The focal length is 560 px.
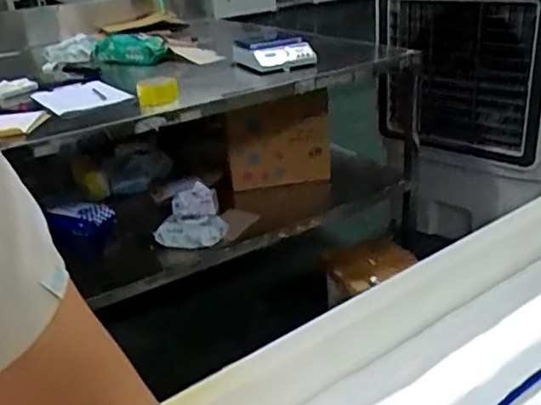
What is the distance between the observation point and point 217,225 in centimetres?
159.3

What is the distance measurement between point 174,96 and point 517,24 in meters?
1.20

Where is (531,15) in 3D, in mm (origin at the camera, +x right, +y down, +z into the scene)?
(810, -580, 1745)

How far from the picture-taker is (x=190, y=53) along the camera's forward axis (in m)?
1.74

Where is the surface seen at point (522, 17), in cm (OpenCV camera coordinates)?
(81.7, -60.0, 182.1)

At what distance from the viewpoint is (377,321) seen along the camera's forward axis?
54.7 cm

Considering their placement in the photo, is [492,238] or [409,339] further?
[492,238]

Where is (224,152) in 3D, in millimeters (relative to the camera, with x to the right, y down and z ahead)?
(-164, -179, 2024)

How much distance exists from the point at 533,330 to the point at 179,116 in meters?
0.99

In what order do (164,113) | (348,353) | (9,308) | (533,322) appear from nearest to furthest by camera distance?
(9,308) < (348,353) < (533,322) < (164,113)

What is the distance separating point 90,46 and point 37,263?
1.76m

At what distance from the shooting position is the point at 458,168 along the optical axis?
2.01 metres

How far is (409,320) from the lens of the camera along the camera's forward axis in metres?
0.57

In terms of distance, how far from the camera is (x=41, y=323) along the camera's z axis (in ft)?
0.87

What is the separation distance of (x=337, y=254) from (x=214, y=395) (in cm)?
121.6

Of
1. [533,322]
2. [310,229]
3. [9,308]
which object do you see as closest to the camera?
[9,308]

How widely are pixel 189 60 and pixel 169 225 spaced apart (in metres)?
0.53

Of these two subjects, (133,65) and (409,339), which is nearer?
(409,339)

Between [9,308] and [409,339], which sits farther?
[409,339]

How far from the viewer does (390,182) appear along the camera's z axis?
7.199 ft

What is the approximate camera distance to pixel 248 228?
1.70 meters

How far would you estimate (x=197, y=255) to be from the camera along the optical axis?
1.58 metres

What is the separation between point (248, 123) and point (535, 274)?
141.4 centimetres
